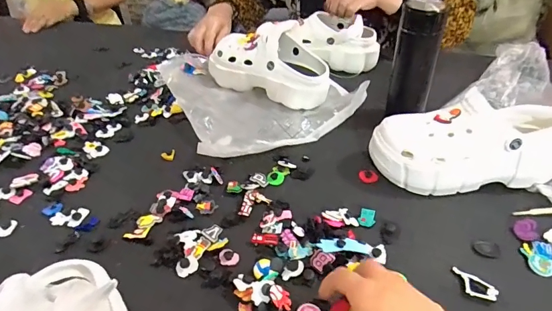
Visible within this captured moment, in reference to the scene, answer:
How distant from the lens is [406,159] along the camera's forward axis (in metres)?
0.504

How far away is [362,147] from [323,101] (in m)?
0.154

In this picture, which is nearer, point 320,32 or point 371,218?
point 371,218

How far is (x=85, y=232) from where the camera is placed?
1.610 ft

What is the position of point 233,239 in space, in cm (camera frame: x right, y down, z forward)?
(-5.1, 10.2, 46.9)

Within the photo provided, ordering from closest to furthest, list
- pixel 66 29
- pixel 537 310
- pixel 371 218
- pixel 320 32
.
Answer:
pixel 537 310 → pixel 371 218 → pixel 320 32 → pixel 66 29

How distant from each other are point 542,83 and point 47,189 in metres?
0.869

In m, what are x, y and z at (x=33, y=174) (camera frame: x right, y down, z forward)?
(-0.359, 0.028, 0.575)

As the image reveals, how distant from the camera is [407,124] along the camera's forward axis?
517 millimetres

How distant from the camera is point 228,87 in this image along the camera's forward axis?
0.756m

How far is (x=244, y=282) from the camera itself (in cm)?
41.0

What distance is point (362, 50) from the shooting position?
0.782 m

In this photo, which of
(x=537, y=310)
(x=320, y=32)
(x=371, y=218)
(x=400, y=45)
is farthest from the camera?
(x=320, y=32)

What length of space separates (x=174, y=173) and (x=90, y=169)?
0.429ft

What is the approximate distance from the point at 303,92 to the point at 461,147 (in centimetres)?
29.1

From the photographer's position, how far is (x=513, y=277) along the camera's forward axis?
1.366ft

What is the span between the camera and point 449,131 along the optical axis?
1.612 ft

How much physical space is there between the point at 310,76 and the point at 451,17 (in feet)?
1.244

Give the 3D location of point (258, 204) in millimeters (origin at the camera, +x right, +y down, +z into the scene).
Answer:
(-24, 64, 515)

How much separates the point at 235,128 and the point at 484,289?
41.7 centimetres

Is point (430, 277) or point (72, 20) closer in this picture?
point (430, 277)

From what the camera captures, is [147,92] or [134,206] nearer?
[134,206]

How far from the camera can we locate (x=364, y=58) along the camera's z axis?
790mm
